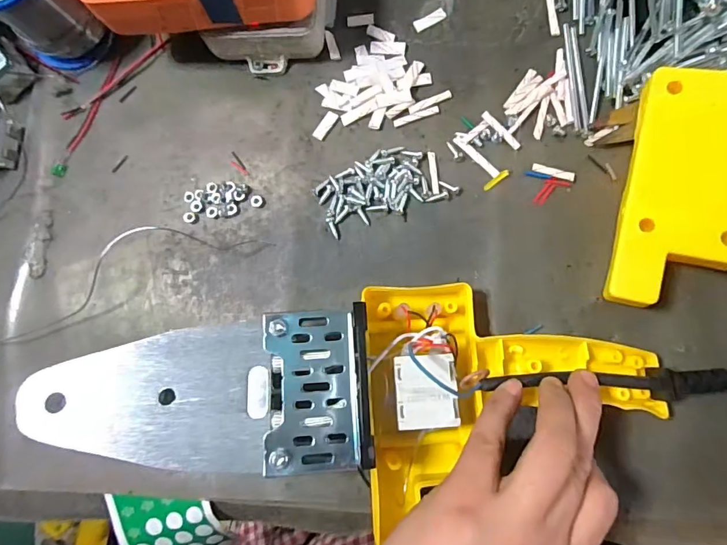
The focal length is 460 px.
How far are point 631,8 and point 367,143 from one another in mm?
176

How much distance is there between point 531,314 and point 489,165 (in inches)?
3.59

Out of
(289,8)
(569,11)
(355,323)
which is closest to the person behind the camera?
(355,323)

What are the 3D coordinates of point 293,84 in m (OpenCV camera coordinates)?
(-0.045, -0.122, 0.293)

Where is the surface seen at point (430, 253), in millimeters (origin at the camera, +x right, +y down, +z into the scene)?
(41, -12, 272)

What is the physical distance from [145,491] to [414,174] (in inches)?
9.61

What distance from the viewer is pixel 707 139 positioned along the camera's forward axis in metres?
0.23

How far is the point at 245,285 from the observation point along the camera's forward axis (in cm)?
28.2

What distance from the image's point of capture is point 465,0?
0.29 meters

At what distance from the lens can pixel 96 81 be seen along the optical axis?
312 millimetres

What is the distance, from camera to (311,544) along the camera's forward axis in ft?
1.13

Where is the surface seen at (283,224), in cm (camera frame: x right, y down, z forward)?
(-5.0, -3.0, 28.4)

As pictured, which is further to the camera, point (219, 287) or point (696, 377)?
point (219, 287)

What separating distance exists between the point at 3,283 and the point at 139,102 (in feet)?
0.47

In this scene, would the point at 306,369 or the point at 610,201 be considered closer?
the point at 306,369

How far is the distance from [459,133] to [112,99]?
0.23 metres

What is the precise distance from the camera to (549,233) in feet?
0.86

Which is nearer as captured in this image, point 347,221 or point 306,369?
point 306,369

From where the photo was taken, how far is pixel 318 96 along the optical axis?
11.36 inches

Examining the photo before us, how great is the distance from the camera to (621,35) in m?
0.27

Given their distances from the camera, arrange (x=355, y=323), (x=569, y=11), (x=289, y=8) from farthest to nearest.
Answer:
1. (x=569, y=11)
2. (x=289, y=8)
3. (x=355, y=323)

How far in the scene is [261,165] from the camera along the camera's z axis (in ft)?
0.95

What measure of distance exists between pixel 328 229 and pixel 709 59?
0.24m
